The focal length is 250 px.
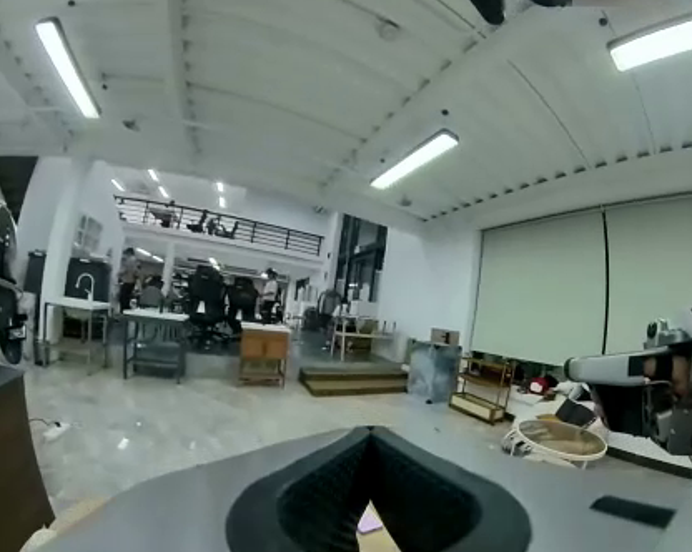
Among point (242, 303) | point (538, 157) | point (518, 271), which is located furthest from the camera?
point (242, 303)

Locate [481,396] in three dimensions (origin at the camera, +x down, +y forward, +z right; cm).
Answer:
(154.0, 273.0, 175.3)

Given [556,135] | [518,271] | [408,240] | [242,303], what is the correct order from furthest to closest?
1. [408,240]
2. [242,303]
3. [518,271]
4. [556,135]

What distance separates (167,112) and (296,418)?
11.270 feet

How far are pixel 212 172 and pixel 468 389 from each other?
4538 mm

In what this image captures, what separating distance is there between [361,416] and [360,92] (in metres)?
3.09

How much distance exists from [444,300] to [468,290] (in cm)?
47.5

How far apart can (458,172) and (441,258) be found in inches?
61.51

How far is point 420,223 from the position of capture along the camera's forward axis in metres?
4.38

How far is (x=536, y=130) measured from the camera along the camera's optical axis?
1789 mm

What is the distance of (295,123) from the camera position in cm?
241.6

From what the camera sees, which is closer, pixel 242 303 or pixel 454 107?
pixel 454 107

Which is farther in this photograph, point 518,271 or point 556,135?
point 518,271

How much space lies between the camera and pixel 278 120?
7.832ft

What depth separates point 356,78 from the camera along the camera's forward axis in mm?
1770

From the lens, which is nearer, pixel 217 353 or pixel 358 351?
pixel 217 353

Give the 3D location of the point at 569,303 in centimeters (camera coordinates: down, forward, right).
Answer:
(24.6, 223.9, 255.3)

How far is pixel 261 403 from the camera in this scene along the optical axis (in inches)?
96.47

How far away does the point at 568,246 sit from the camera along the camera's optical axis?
7.709ft

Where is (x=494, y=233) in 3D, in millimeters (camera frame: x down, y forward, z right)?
(-673, 3340, 2171)

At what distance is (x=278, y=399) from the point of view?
8.593 feet

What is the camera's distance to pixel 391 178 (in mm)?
2552

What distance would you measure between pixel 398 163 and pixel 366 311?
2508 mm
